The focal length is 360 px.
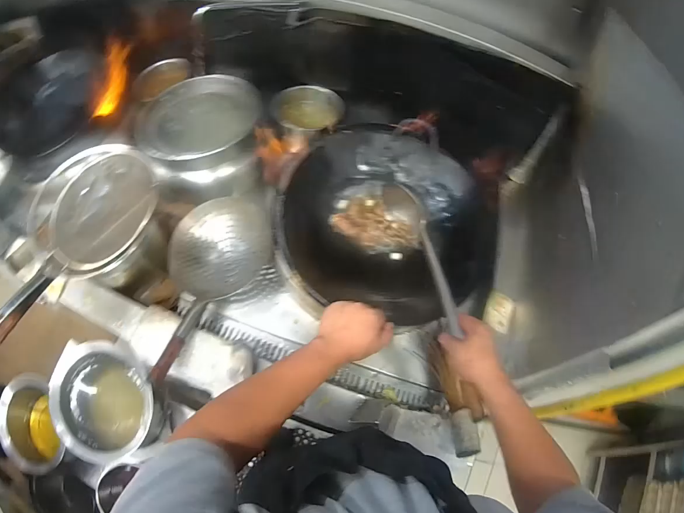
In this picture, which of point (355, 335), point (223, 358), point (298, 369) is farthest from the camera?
point (223, 358)

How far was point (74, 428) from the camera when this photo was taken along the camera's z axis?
0.60m

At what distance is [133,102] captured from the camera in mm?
840

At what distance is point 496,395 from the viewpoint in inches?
16.07

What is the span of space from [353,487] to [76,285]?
0.68 meters

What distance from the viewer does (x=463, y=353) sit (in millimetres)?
473

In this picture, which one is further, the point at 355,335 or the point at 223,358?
the point at 223,358

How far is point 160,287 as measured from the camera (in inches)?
28.73

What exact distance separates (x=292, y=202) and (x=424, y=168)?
1.053 ft

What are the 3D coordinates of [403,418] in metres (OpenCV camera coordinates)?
(0.118, 0.296, 0.612)

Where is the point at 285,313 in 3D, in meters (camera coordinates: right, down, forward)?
(-0.119, 0.121, 0.751)

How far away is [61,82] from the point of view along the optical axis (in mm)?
751

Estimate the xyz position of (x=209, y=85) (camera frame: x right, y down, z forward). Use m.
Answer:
(-0.327, -0.437, 0.795)

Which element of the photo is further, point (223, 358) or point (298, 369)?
point (223, 358)

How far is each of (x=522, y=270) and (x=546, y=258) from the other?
0.340 ft

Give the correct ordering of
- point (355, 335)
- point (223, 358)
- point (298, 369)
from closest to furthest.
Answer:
point (298, 369) < point (355, 335) < point (223, 358)

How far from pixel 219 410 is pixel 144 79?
0.96 meters

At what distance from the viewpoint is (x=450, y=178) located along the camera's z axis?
78.6 centimetres

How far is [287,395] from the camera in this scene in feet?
1.36

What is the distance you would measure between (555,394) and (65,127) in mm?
1346

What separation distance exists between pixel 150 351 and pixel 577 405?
2.626ft

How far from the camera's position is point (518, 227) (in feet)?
2.63
